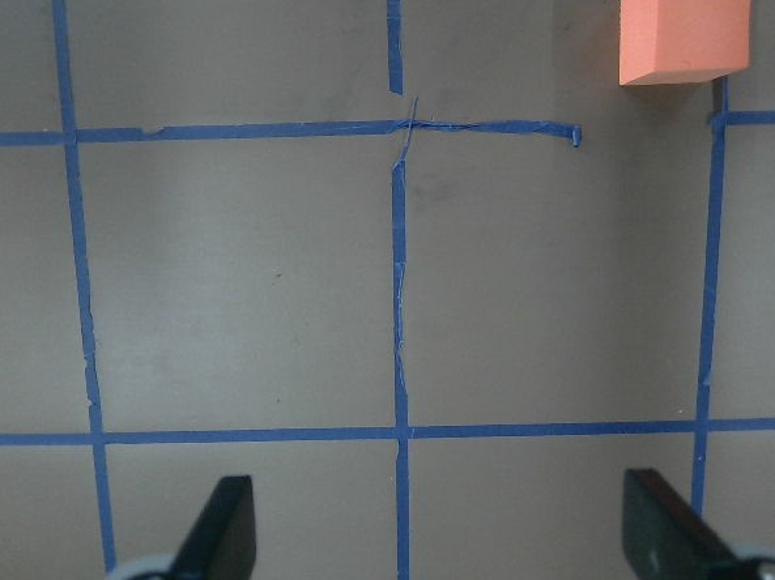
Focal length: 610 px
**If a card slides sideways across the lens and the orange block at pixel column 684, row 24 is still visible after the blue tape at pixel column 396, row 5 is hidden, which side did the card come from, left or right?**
left

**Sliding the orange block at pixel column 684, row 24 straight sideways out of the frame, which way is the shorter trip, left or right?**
right

